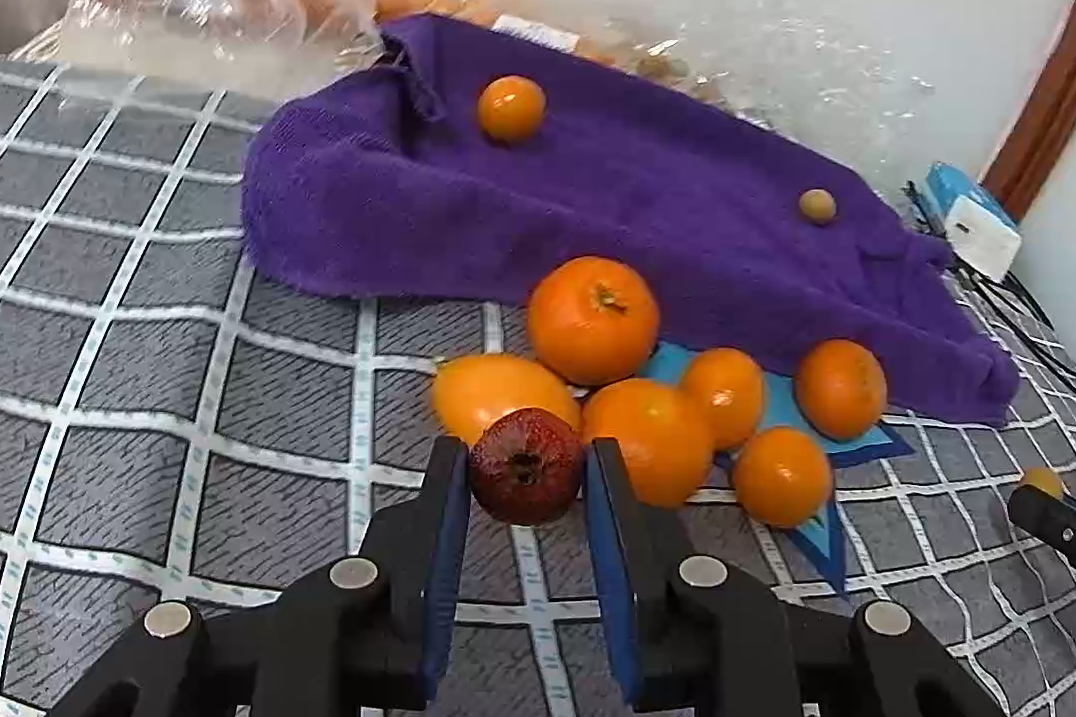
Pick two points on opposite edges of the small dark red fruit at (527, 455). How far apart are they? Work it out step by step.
Real size ≈ 2.2 cm
Endpoints: (527, 408), (527, 525)
Size in the image = 525 - 408 = 117 px
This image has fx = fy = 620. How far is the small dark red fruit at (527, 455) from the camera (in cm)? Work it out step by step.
Distance = focal length × real size / size in the image = 620 × 2.2 / 117 = 11.7 cm
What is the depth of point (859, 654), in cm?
6.0
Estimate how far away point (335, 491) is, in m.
0.142
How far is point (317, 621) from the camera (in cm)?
6.6
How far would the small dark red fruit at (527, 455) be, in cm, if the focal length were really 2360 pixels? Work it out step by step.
Distance = focal length × real size / size in the image = 2360 × 2.2 / 117 = 44.4 cm
